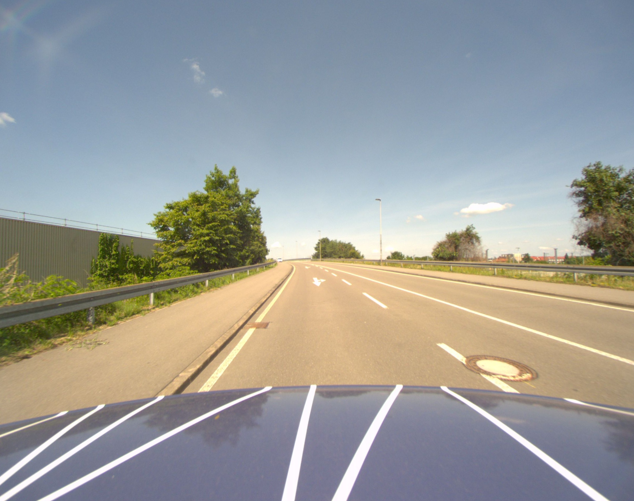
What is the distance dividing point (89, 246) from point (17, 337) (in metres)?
29.1

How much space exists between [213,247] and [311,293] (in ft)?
30.9

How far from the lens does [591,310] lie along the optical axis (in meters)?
6.66

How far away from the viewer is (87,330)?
16.0 ft

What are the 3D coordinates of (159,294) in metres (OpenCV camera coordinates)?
(-4.51, 1.26, 7.19)

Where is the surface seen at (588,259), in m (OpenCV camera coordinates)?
(13.27, 0.45, 12.60)

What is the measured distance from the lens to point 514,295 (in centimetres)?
913

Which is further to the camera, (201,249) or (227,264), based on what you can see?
(227,264)

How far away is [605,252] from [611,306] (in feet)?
23.7

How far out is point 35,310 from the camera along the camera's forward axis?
13.5ft

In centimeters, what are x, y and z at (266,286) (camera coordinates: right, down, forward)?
(-271, 191, 1337)

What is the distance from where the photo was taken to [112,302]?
553 centimetres

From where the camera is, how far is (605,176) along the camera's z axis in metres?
11.3

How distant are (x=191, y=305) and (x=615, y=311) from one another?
1172 centimetres

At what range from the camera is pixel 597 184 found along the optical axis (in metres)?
11.5

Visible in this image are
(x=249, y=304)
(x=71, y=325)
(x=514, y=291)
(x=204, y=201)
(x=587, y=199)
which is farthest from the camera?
(x=204, y=201)

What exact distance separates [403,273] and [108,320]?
1770 centimetres

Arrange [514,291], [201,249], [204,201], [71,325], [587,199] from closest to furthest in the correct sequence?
1. [71,325]
2. [514,291]
3. [587,199]
4. [201,249]
5. [204,201]

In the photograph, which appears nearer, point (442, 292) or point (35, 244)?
point (442, 292)

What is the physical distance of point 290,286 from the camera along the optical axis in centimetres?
1427

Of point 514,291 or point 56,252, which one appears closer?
point 514,291

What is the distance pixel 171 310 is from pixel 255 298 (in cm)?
299

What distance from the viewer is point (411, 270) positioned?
2242 cm
